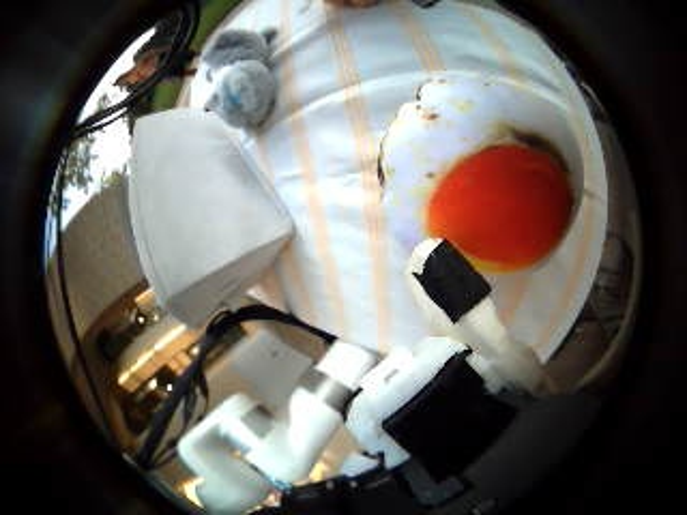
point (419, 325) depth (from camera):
15.8 centimeters
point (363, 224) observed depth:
14.2 centimeters
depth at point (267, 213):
17.2 centimeters
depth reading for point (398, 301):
15.9 centimeters
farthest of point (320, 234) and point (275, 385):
point (275, 385)
